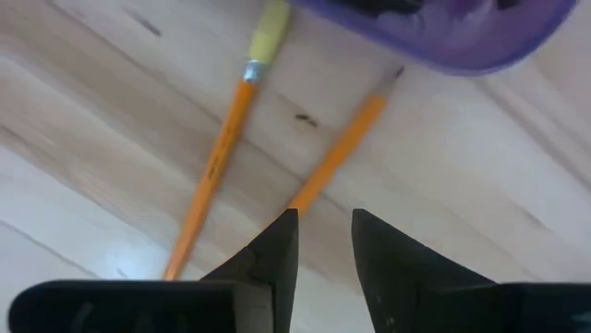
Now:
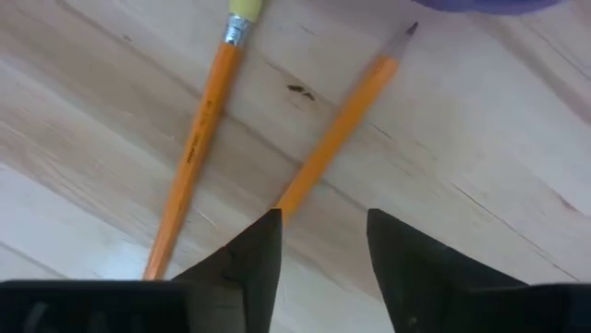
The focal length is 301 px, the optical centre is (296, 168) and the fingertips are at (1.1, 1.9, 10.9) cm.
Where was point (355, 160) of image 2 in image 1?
[350, 177]
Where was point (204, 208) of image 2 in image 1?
[218, 216]
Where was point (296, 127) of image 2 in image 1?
[301, 149]
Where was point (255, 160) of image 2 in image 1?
[265, 176]
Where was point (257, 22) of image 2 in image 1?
[270, 65]
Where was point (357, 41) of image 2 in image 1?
[353, 80]
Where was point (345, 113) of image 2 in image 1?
[343, 138]
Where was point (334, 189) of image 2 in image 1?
[333, 202]
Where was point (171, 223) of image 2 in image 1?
[191, 228]
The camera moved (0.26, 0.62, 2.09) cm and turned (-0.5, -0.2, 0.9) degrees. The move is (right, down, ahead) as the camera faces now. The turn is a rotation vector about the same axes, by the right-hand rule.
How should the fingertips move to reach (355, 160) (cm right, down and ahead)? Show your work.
Same point in image 1: (350, 177)
Lens distortion: small
Without the rotation = (350, 177) rotated by (0.5, 0.2, -0.9) degrees = (351, 174)
Disparity in y = 174 − 160 = 14 px
Pixels from centre = 174 − 168 = 6 px
Depth = (focal length × move down − pixels from centre × move ahead) ÷ disparity = (301 × 0.62 − 6 × 2.09) ÷ 14 = (186.62 − 12.54) ÷ 14 = 174.08 ÷ 14 = 12.4 cm
Right of the camera = (x − centre x) × depth ÷ focal length = (355 − 296) × 12.4 ÷ 301 = 2.4 cm
Down from the camera = (y − centre y) × depth ÷ focal length = (160 − 168) × 12.4 ÷ 301 = -0.3 cm
From the fingertips = (right, down, depth) − fingertips = (2.4, -0.3, 12.4) − (1.1, 1.9, 10.9) = (1.3, -2.2, 1.5) cm
Would the fingertips close on that exact spot? no
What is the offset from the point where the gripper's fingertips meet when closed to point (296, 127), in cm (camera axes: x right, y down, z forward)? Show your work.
Same point in image 1: (301, 149)
Lens distortion: small
Without the rotation = (301, 149) rotated by (0.5, 0.2, -0.9) degrees = (302, 146)
Disparity in y = 146 − 127 = 19 px
Pixels from centre = 146 − 168 = -22 px
Depth = (focal length × move down − pixels from centre × move ahead) ÷ disparity = (301 × 0.62 − (-22) × 2.09) ÷ 19 = (186.62 − (-45.98)) ÷ 19 = 232.6 ÷ 19 = 12.2 cm
Right of the camera = (x − centre x) × depth ÷ focal length = (296 − 296) × 12.2 ÷ 301 = 0.0 cm
Down from the camera = (y − centre y) × depth ÷ focal length = (127 − 168) × 12.2 ÷ 301 = -1.7 cm
From the fingertips = (right, down, depth) − fingertips = (0.0, -1.7, 12.2) − (1.1, 1.9, 10.9) = (-1.1, -3.6, 1.3) cm
Would the fingertips close on that exact spot? no
